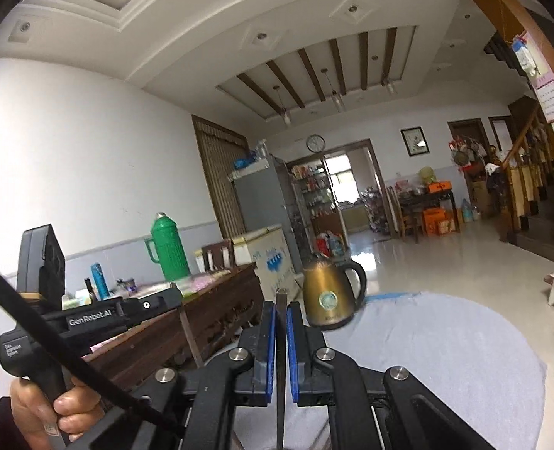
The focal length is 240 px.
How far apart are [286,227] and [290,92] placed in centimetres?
199.9

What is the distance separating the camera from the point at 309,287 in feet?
2.284

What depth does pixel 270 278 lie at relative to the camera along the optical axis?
2127mm

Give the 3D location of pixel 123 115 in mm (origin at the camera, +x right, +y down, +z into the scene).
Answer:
(-1334, -987, 1598)

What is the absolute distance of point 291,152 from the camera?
15.138 feet

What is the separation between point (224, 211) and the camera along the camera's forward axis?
283.8cm

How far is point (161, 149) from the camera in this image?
202.3 centimetres

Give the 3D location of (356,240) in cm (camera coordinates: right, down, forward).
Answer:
(161.1, 29.2, 459.6)

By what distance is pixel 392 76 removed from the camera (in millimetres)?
3012

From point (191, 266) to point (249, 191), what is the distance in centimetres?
142.0

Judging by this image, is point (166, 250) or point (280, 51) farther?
point (280, 51)

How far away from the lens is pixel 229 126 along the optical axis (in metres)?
3.501

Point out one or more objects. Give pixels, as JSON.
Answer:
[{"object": "thin dark metal utensil", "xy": [281, 379]}]

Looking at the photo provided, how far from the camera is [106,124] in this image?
1.418 metres

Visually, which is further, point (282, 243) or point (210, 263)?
point (282, 243)

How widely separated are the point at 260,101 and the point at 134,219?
100.46 inches

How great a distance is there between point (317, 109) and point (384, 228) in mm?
2647
